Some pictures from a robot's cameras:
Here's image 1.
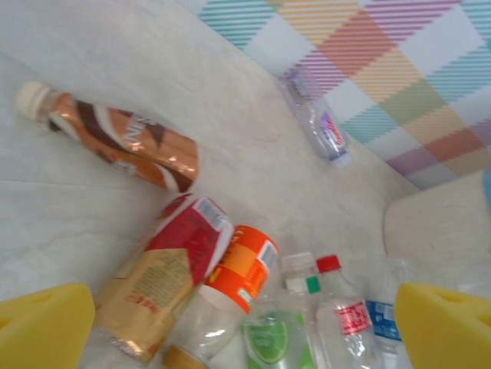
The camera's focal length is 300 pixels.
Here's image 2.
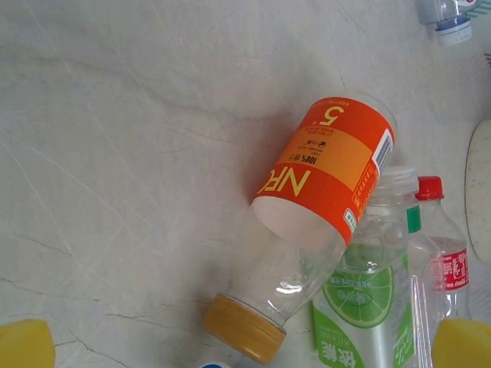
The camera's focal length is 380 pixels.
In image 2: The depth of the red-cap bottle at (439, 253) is 30.7 cm.
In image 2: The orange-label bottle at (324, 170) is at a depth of 19.8 cm.
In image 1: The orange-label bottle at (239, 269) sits 28.7 cm from the camera.
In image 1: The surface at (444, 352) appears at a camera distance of 7.2 cm.
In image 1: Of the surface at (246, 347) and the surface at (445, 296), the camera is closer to the surface at (445, 296).
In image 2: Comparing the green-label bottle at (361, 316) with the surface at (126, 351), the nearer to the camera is the surface at (126, 351).
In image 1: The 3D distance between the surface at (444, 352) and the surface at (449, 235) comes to 50.4 cm.
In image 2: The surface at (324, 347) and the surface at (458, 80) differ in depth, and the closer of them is the surface at (324, 347).
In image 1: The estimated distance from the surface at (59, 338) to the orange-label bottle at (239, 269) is 21.8 cm.
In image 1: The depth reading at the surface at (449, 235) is 48.4 cm.
